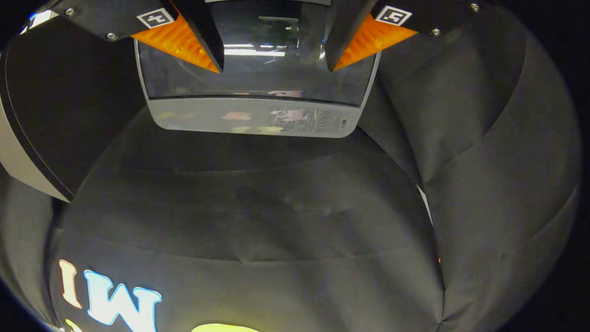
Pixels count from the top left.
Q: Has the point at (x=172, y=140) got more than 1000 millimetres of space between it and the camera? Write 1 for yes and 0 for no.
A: 0
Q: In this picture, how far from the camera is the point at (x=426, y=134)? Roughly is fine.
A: 502 millimetres
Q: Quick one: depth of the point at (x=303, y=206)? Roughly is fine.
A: 483 millimetres
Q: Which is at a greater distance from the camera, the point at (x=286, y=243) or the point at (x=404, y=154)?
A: the point at (x=404, y=154)
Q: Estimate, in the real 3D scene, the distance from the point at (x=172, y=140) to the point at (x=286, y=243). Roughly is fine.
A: 511 millimetres
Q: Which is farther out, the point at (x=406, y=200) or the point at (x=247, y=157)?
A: the point at (x=247, y=157)
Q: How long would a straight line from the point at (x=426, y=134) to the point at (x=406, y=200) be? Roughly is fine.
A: 225 millimetres
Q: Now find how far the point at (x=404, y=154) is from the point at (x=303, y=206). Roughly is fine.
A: 299 millimetres
